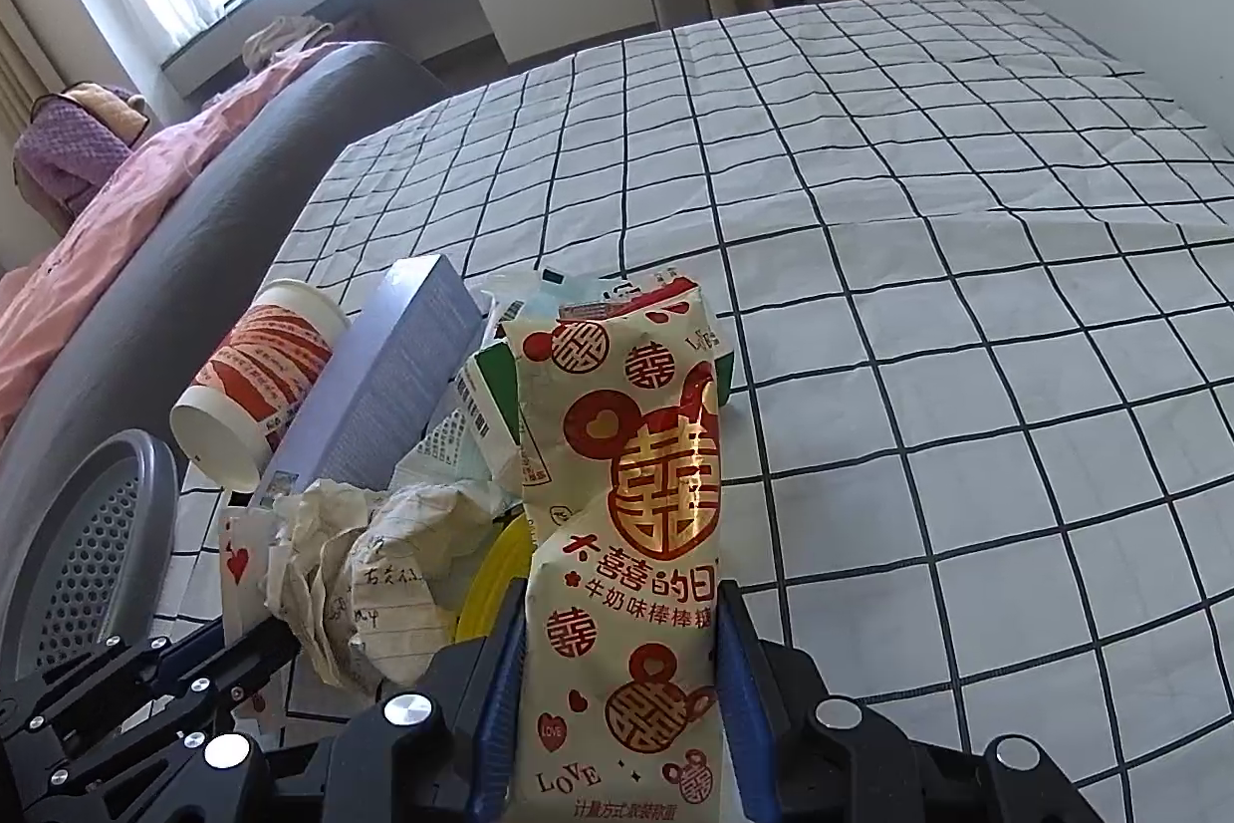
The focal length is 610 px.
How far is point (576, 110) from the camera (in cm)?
41.2
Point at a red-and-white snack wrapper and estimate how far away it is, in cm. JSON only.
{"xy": [619, 726], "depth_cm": 9.7}
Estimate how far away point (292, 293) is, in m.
0.24
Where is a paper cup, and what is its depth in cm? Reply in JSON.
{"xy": [243, 399], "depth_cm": 20.8}
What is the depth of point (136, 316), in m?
0.50
